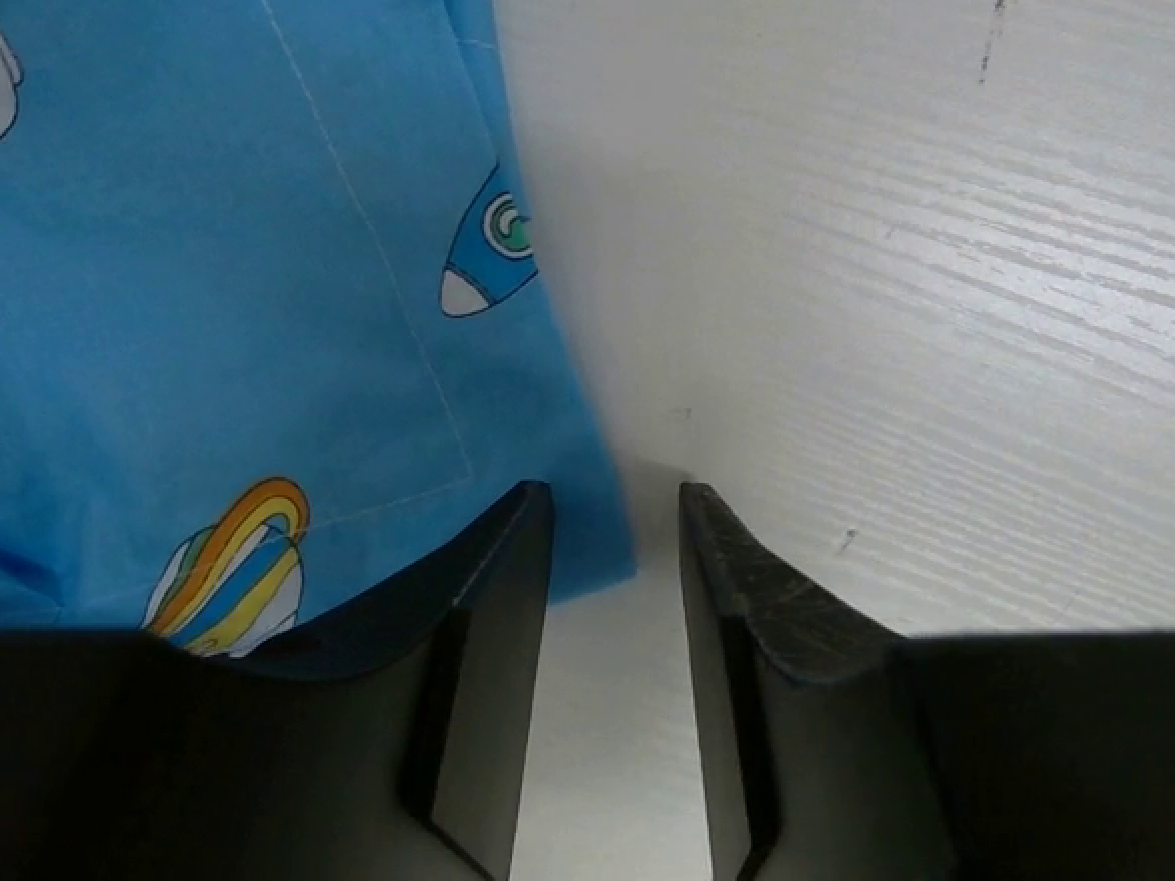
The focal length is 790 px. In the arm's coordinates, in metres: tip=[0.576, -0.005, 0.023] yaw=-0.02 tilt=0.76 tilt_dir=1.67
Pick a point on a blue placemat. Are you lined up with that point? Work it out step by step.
Blue placemat: at (257, 221)
Where the gripper would land, going straight down: (610, 495)
Offset right in the picture ~ -0.064 m
Offset up in the picture ~ 0.052 m
Picture right, in the arm's axes = (cos(yaw), sin(yaw)) = (cos(-0.02), sin(-0.02)) = (1.000, -0.020)
Picture up, in the arm's axes = (-sin(yaw), cos(yaw)) = (0.020, 1.000)
Move = offset right * picture right + offset up * picture up = -0.064 * (1.000, -0.020) + 0.052 * (0.020, 1.000) = (-0.063, 0.053) m
Goal = tip + move = (0.576, -0.005) + (-0.063, 0.053) = (0.513, 0.048) m
Length of the move = sqrt((-0.063)**2 + 0.053**2) = 0.082 m
Lined up (within 0.02 m)? 0.082 >= 0.02, so no
